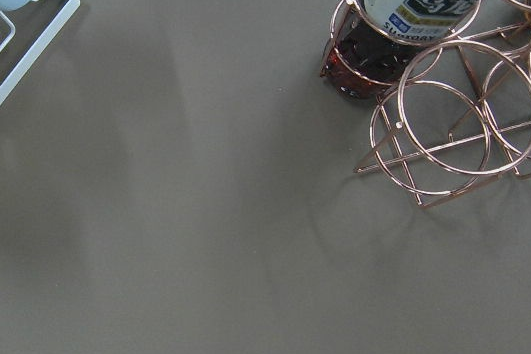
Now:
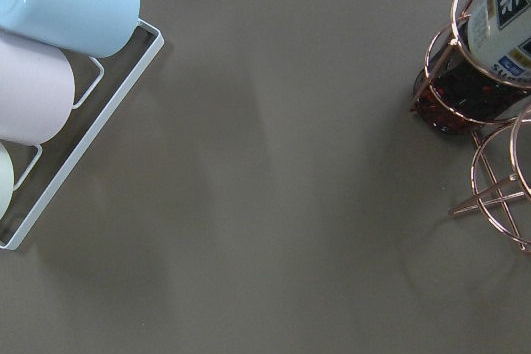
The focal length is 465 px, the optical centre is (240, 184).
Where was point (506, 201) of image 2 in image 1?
[405, 160]
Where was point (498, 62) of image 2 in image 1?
[388, 20]
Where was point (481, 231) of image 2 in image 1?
[383, 188]
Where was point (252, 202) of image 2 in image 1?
[168, 163]
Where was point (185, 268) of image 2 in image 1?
[100, 228]
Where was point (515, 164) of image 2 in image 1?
[401, 113]
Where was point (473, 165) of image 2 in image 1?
[372, 121]
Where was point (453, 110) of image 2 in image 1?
[356, 72]
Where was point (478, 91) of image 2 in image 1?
[375, 51]
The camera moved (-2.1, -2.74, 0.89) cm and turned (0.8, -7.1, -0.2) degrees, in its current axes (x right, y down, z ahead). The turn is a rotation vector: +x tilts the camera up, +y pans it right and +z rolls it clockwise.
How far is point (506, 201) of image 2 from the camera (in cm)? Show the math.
Same point in image 1: (405, 160)
Lens distortion: small
With the camera's turn undone = (405, 160) rotated by (-0.8, 7.1, 0.2) degrees = (473, 166)
Disparity in y = 166 - 201 = -35 px
Pixels from centre = 166 - 184 = -18 px
Depth = (focal length * move down - pixels from centre * move ahead) / disparity = (465 * (-2.74) - (-18) * 0.89) / (-35) = (-1274.1 - (-16.02)) / (-35) = -1258.08 / (-35) = 35.9 cm
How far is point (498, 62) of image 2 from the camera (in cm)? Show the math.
Same point in image 1: (388, 20)
Lens distortion: small
With the camera's turn undone = (388, 20) rotated by (-0.8, 7.1, 0.2) degrees = (454, 20)
Disparity in x = 454 - 498 = -44 px
Pixels from centre = 454 - 240 = 214 px
Depth = (focal length * move right - pixels from centre * move ahead) / disparity = (465 * (-2.1) - 214 * 0.89) / (-44) = (-976.5 - 190.46) / (-44) = -1166.96 / (-44) = 26.5 cm
